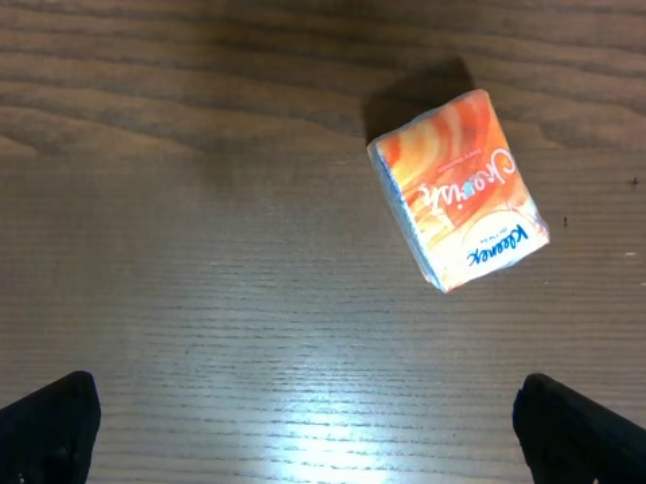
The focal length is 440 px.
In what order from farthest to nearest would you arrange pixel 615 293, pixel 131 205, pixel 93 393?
1. pixel 615 293
2. pixel 131 205
3. pixel 93 393

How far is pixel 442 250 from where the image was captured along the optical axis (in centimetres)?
18.7

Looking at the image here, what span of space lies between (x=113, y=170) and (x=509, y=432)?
24.1 cm

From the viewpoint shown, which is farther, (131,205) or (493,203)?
(131,205)

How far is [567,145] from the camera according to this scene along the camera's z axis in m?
0.214

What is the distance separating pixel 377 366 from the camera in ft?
0.734

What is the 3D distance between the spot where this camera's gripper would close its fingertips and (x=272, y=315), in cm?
12.4

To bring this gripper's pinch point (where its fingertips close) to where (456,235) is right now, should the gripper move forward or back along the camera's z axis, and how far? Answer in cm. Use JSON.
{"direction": "forward", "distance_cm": 9.0}

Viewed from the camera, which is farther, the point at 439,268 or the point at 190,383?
the point at 190,383

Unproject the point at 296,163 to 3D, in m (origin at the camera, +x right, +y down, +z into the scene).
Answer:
(-0.013, -0.037, 0.207)

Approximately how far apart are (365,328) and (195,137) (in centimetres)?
12.4

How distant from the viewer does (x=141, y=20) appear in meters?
0.194

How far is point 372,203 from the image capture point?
0.695ft

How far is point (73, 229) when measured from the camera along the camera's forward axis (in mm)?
205

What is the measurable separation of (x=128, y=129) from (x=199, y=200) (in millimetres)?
46

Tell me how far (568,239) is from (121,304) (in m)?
0.223

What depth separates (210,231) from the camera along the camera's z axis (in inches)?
8.23

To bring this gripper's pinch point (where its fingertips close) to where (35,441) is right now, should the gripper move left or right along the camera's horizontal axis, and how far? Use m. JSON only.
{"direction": "left", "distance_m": 0.045}

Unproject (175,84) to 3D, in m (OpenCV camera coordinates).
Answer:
(-0.068, -0.073, 0.199)

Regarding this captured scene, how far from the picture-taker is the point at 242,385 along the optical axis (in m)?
0.221

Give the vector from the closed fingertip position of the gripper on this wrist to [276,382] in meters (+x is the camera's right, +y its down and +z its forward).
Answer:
(-0.019, 0.038, 0.126)

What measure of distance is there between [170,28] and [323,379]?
0.183 meters

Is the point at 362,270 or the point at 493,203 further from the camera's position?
the point at 362,270

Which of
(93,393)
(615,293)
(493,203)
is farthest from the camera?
(615,293)

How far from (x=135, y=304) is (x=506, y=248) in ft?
0.572

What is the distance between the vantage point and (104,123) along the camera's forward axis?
199mm

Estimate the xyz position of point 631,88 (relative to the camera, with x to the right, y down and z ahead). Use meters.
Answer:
(0.147, -0.073, 0.212)
